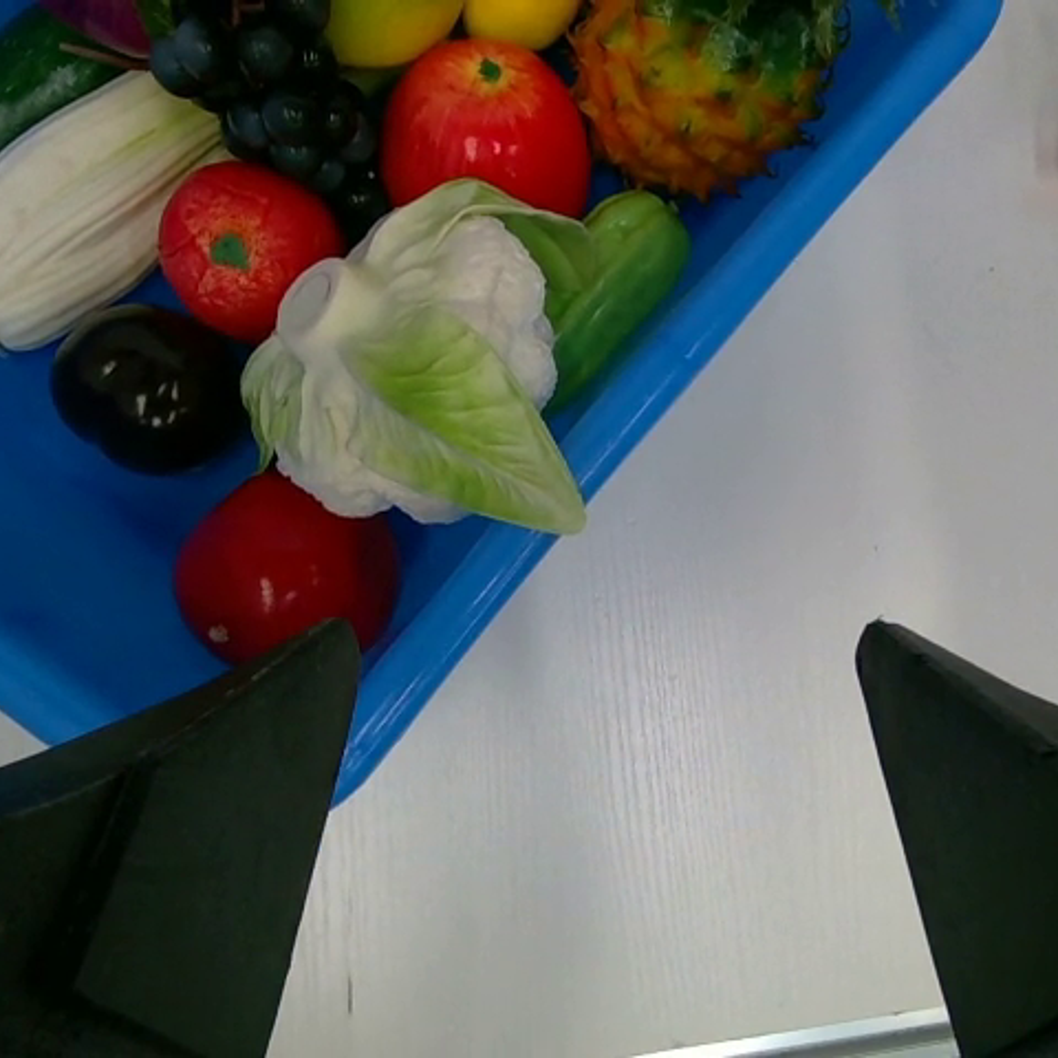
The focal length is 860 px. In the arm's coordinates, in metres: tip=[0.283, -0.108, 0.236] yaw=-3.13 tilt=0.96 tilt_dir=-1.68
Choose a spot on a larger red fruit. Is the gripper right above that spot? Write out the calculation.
Larger red fruit: at (272, 563)
Spot straight below the gripper: (528, 625)
Offset right in the image ≈ -0.090 m
Offset up in the image ≈ 0.021 m
Image right, in the arm's axes = (cos(yaw), sin(yaw)) = (cos(-3.13), sin(-3.13)) = (-1.000, -0.012)
Image up, in the arm's axes = (-sin(yaw), cos(yaw)) = (0.012, -1.000)
Move = offset right · image right + offset up · image up = -0.090 · (-1.000, -0.012) + 0.021 · (0.012, -1.000) = (0.090, -0.020) m
New position = tip + move = (0.283, -0.108) + (0.090, -0.020) = (0.373, -0.128) m
Length of the move = √(0.090² + (-0.020)²) = 0.092 m
Lined up (within 0.02 m)? 0.092 ≥ 0.02, so no
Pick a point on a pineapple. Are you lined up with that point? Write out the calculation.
Pineapple: at (693, 89)
Spot straight below the gripper: (528, 625)
Offset right in the image ≈ 0.047 m
Offset up in the image ≈ 0.189 m
Image right, in the arm's axes = (cos(yaw), sin(yaw)) = (cos(-3.13), sin(-3.13)) = (-1.000, -0.012)
Image up, in the arm's axes = (-sin(yaw), cos(yaw)) = (0.012, -1.000)
Move = offset right · image right + offset up · image up = 0.047 · (-1.000, -0.012) + 0.189 · (0.012, -1.000) = (-0.045, -0.190) m
New position = tip + move = (0.283, -0.108) + (-0.045, -0.190) = (0.238, -0.298) m
Length of the move = √((-0.045)² + (-0.190)²) = 0.195 m
Lined up (within 0.02 m)? 0.195 ≥ 0.02, so no
